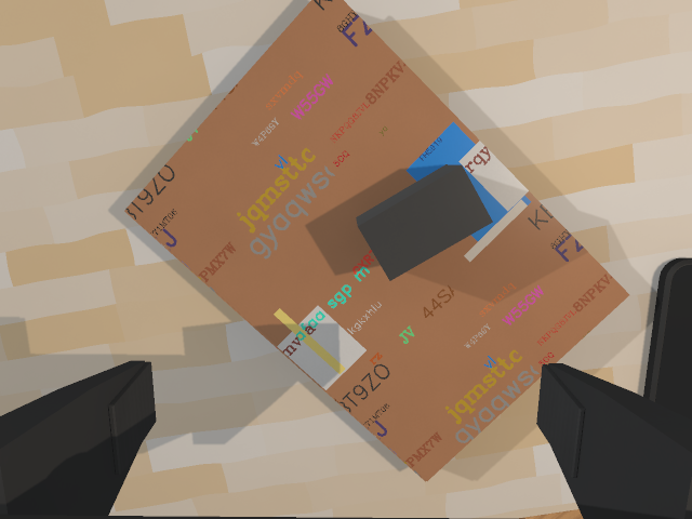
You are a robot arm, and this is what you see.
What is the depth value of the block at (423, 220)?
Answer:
7.7in from the camera.
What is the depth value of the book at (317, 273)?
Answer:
9.1in from the camera.
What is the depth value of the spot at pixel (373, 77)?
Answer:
8.5in from the camera.
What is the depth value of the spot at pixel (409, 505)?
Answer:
10.7in from the camera.
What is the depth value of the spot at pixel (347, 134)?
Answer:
8.7in from the camera.
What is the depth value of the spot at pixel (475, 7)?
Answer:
9.0in from the camera.
